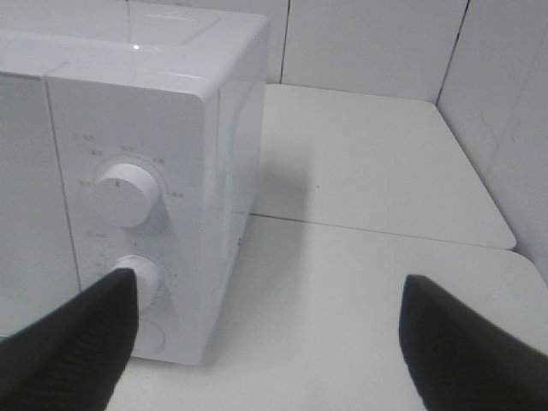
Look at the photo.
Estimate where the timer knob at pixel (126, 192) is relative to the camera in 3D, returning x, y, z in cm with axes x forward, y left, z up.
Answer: 25.9, 8.9, -0.1
